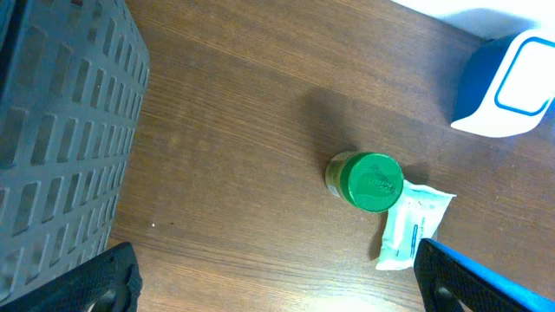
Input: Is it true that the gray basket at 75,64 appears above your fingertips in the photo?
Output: Yes.
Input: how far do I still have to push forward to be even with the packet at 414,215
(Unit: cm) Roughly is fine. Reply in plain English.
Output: Along the gripper's pointing direction, the packet at 414,215 lies ahead of the fingertips by 24 centimetres.
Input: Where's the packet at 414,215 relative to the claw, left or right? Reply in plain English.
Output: To center on the packet at 414,215, the arm must translate right.
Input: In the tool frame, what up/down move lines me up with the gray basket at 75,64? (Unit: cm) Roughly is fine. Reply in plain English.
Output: The up/down offset of the gray basket at 75,64 from the tool axis, in the gripper frame, is 5 centimetres up.
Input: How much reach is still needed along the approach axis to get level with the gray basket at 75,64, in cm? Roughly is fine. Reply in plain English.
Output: The remaining forward travel before the fingers are even with the gray basket at 75,64 is 10 centimetres.
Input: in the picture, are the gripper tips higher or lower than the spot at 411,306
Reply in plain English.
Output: In the picture, the gripper tips appear higher than the spot at 411,306.
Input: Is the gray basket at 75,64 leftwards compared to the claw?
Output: Yes
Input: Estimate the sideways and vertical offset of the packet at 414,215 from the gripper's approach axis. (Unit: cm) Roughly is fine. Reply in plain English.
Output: To center the packet at 414,215 on the tool axis, the gripper moves 19 centimetres right and 17 centimetres down.
